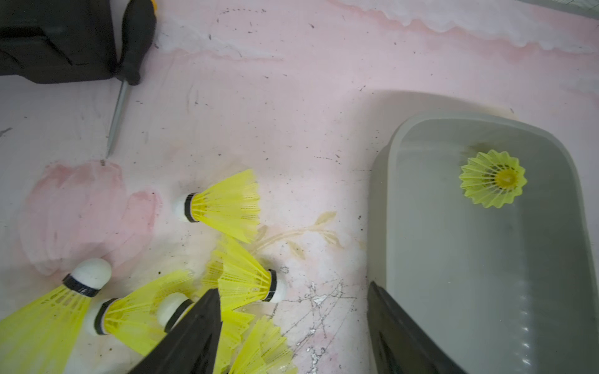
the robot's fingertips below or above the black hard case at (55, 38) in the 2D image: below
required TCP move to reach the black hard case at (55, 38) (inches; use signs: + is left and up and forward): (+7.1, +4.2, +4.9)
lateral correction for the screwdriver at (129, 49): left
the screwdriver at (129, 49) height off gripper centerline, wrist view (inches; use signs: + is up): +4.1
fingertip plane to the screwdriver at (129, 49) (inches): 6.8
